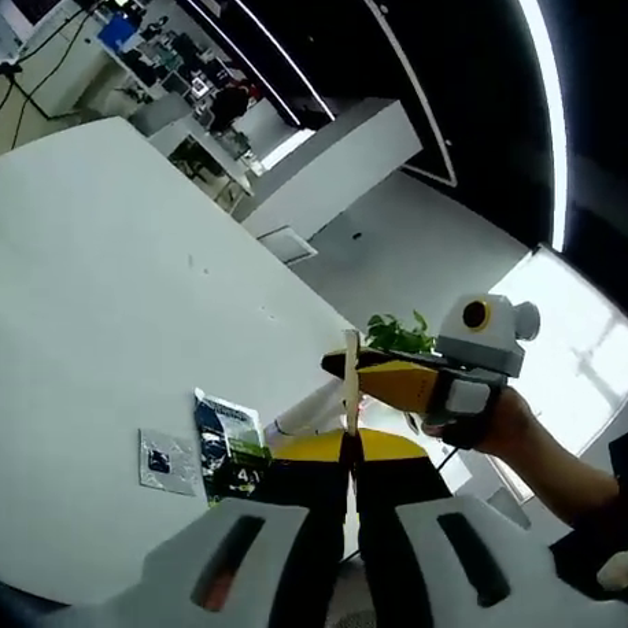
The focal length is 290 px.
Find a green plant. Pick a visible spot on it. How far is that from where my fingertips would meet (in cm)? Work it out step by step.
Where the fingertips would meet: at (335, 410), depth ≈ 12.4 cm
Green plant: at (387, 336), depth ≈ 117.7 cm
Ahead = object depth − fingertip depth = 117.7 − 12.4 = 105.3 cm
Right of the fingertips ≈ 19.2 cm
Down from the fingertips ≈ 10.6 cm
Total distance = √(ahead² + right² + down²) = √(105.3² + 19.2² + 10.6²) = 107.6 cm
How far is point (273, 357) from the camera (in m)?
0.60
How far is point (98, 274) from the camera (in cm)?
28.5
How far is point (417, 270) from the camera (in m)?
3.13
